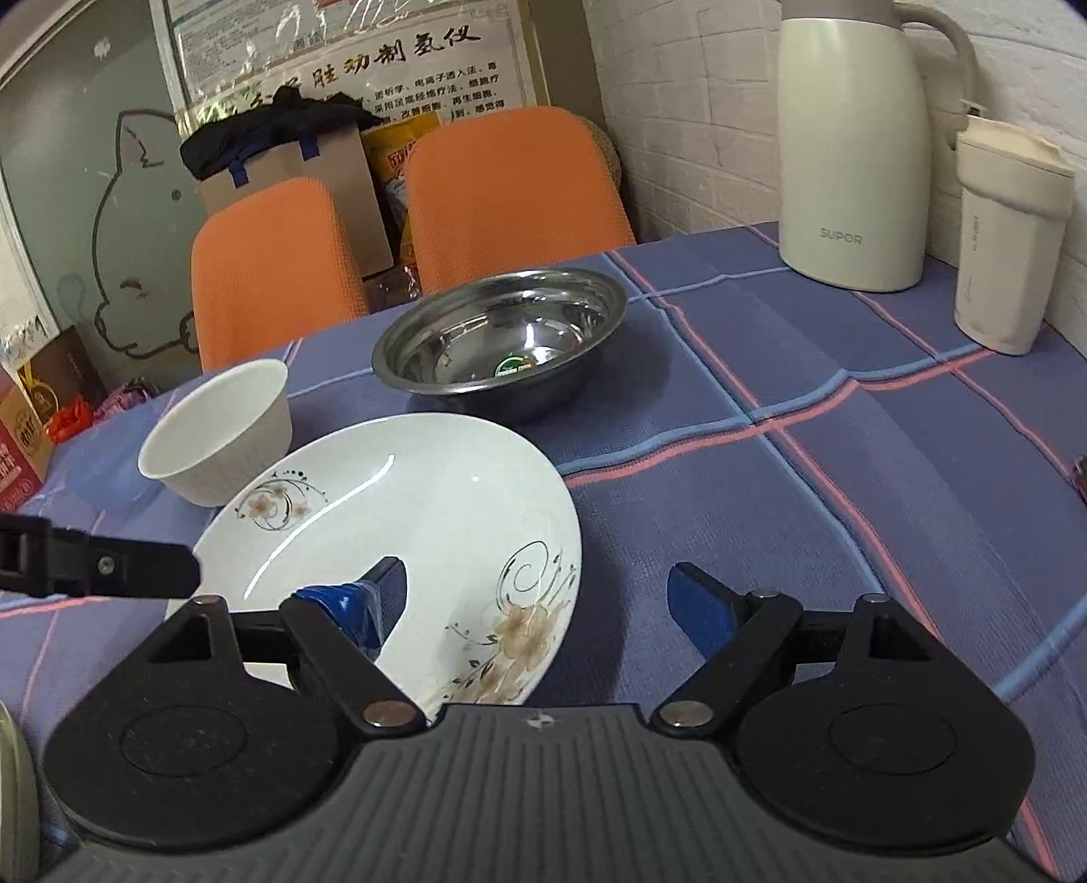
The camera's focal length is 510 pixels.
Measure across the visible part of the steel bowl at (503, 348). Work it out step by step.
True span ≈ 12.1 cm
Opposite edges: (382, 379), (621, 320)
Apparent span = sqrt((621 - 382)^2 + (379 - 320)^2) = 246 px
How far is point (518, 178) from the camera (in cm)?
77.3
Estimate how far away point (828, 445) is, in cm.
20.3
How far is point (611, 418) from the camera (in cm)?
25.0
